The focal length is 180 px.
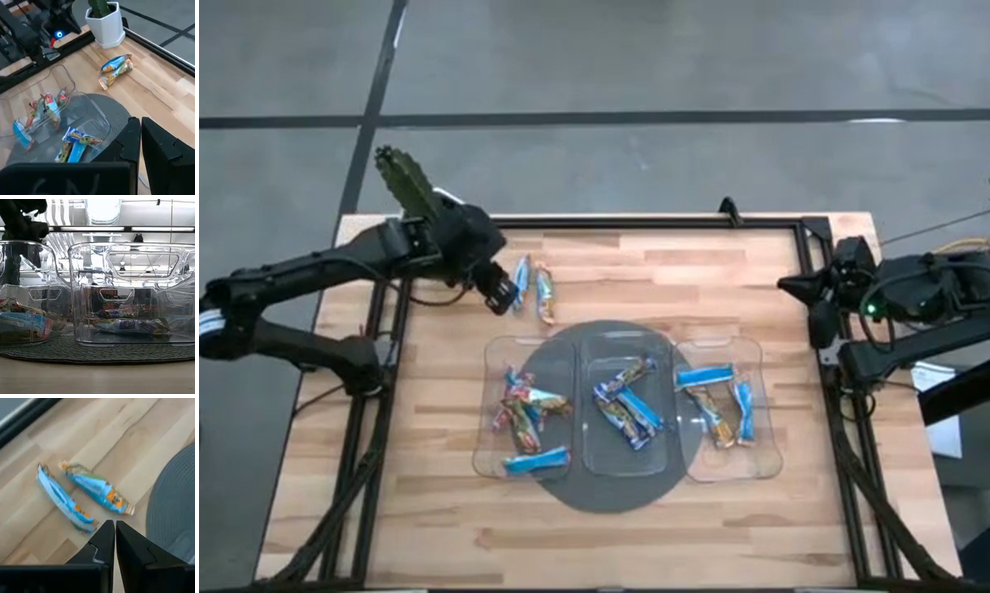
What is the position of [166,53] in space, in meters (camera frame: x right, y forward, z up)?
(0.241, 0.588, 0.153)

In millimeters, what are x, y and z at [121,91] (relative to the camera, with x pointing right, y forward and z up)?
(78, 560, 18)

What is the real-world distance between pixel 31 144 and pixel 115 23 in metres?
0.504

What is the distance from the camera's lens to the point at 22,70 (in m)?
0.818

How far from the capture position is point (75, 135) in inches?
18.21

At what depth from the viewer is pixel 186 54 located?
1.731 meters

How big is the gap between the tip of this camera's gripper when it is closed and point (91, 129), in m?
0.408

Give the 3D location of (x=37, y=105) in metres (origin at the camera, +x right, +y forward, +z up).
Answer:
(-0.183, 0.582, -0.026)

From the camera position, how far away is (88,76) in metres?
0.669

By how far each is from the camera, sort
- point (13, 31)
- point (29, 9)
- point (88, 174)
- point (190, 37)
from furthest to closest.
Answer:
point (190, 37), point (29, 9), point (13, 31), point (88, 174)

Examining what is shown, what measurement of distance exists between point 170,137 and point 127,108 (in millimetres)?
440

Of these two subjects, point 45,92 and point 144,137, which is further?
point 45,92

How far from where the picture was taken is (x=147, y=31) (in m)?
2.247

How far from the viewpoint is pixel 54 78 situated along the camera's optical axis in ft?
2.392

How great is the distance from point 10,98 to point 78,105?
31.3cm

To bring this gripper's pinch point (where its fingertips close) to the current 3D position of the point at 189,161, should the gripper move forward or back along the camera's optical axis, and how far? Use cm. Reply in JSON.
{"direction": "back", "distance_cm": 5.1}

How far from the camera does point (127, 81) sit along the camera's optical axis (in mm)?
581

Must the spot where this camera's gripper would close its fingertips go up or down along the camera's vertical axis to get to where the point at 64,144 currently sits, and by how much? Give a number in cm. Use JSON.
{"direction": "down", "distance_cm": 10.2}

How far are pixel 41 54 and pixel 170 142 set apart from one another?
778 mm

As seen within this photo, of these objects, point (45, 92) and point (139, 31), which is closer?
point (45, 92)

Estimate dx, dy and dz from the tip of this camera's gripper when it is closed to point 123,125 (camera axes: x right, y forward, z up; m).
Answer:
(0.043, 0.370, -0.058)

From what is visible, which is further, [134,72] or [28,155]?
[134,72]

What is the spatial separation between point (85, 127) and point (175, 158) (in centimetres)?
46.7

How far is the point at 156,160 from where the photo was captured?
7.3cm

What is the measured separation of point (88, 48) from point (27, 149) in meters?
0.468

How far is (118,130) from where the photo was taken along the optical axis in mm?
471

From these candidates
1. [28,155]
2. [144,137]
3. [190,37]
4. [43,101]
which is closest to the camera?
[144,137]
